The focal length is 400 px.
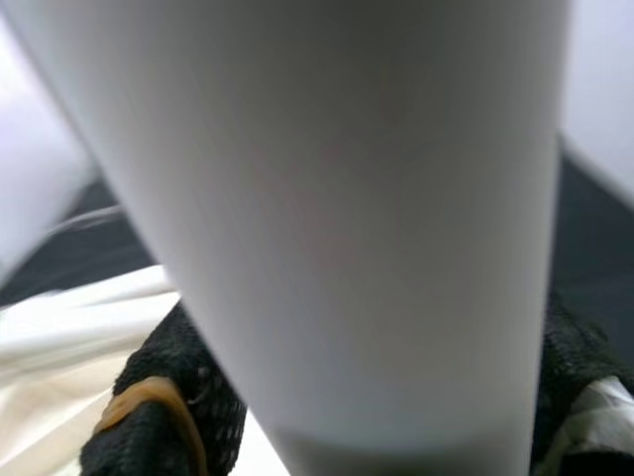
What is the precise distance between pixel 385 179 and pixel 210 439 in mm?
51

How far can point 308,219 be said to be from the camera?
4.7cm

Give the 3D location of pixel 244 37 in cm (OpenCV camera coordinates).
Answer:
(-0.7, -1.9, 3.9)

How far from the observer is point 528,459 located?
6.7 cm

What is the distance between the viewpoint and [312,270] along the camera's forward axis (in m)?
0.051

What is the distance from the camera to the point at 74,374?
0.334m

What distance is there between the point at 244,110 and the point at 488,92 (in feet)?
0.086

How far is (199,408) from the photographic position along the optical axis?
0.065 metres

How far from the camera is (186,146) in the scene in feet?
0.150

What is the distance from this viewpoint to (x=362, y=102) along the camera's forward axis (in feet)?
0.135

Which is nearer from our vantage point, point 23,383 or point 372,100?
point 372,100

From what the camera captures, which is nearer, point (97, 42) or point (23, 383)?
point (97, 42)

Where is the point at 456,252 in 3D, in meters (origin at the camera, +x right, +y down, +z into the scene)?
(0.017, 0.002, 0.049)

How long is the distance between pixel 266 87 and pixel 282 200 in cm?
1.2

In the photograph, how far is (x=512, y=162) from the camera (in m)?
0.047

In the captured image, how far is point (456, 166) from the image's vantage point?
1.75 inches

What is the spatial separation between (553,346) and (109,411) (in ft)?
0.227

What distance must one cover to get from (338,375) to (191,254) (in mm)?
27

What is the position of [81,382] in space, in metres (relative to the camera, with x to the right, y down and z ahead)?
(-0.190, 0.120, 0.324)
